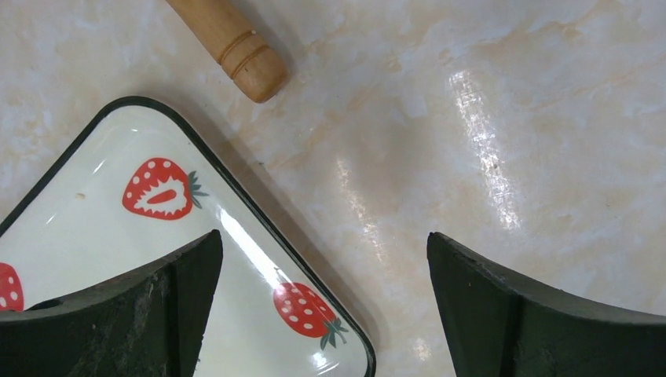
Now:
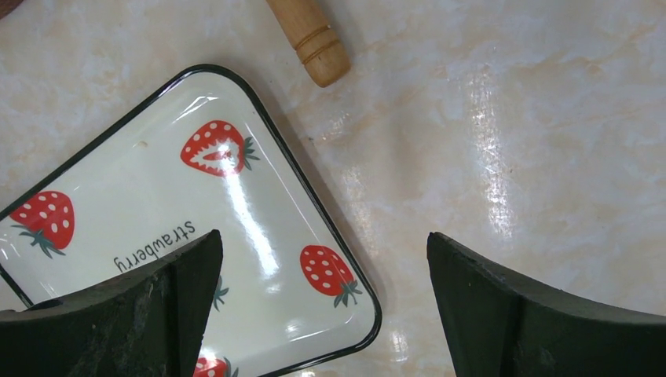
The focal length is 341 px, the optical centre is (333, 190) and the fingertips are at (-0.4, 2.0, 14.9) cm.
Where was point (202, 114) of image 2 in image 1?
[136, 153]
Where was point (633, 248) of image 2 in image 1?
[656, 236]
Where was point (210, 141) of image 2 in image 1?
[152, 182]
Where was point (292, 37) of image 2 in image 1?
[212, 50]
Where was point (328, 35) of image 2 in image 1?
[253, 42]
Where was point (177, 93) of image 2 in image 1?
[102, 134]
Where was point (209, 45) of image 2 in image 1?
[131, 75]
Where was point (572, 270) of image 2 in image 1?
[588, 271]
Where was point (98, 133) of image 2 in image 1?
[27, 191]
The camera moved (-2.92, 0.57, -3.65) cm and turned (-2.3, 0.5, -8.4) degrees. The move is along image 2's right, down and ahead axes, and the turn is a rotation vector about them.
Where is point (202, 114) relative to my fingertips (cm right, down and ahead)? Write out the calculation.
Same point in image 1: (136, 153)
Lens distortion: small
Corrected for the turn = (136, 153) rotated by (2.3, -0.5, 8.4) degrees = (139, 110)
Disparity in x = 139 - 202 = -63 px
Pixels from centre = 139 - 333 = -194 px
Depth = (focal length × move right - pixels from centre × move ahead) / disparity = (341 × (-2.92) - (-194) × (-3.65)) / (-63) = (-995.72 - 708.1) / (-63) = -1703.82 / (-63) = 27.0 cm
Right of the camera ≈ -10.5 cm
Down from the camera ≈ -6.1 cm
From the fingertips = (right, down, depth) - fingertips = (-10.5, -6.1, 27.0) - (-0.4, 2.0, 14.9) = (-10.1, -8.1, 12.1) cm
Between the fingers? no
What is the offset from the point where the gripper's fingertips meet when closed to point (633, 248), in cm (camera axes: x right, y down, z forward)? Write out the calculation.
Same point in image 1: (656, 236)
Lens distortion: small
Corrected for the turn = (656, 236) rotated by (2.3, -0.5, 8.4) degrees = (639, 268)
Disparity in y = 268 - 248 = 20 px
Pixels from centre = 268 - 190 = 78 px
Depth = (focal length × move down - pixels from centre × move ahead) / disparity = (341 × 0.57 - 78 × (-3.65)) / 20 = (194.37 - (-284.7)) / 20 = 479.07 / 20 = 24.0 cm
Right of the camera ≈ 21.5 cm
Down from the camera ≈ 4.1 cm
From the fingertips = (right, down, depth) - fingertips = (21.5, 4.1, 24.0) - (-0.4, 2.0, 14.9) = (21.9, 2.1, 9.1) cm
Between the fingers? no
